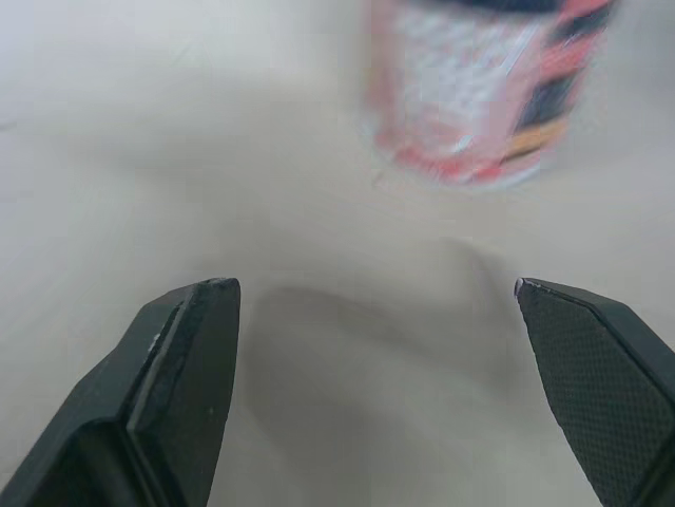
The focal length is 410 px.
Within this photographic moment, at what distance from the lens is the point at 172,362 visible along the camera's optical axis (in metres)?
0.06

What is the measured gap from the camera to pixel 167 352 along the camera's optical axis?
2.50 inches

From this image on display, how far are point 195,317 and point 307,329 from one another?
0.110ft

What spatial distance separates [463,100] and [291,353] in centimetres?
7.6

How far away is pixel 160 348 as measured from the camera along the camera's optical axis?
0.06m

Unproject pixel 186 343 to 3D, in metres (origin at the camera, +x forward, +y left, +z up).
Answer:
(0.066, 0.025, -0.014)

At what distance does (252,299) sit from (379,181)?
5.2 cm

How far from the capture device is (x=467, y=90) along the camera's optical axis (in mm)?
102

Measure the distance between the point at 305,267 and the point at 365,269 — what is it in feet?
0.05

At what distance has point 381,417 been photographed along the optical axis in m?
0.09

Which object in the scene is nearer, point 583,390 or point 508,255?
point 583,390

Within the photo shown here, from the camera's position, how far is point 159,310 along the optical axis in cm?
7.3

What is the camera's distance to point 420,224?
0.12 meters

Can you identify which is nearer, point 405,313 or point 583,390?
point 583,390

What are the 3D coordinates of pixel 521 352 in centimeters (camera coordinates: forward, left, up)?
(9.8, -4.3, -2.3)

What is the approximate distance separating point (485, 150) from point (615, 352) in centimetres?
6.5

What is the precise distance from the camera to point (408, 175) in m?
0.12

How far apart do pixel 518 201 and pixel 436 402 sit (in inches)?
2.48

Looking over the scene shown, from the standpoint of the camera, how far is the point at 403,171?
0.412 feet

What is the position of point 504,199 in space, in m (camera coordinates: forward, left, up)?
(0.119, -0.047, 0.016)

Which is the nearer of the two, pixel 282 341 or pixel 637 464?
pixel 637 464
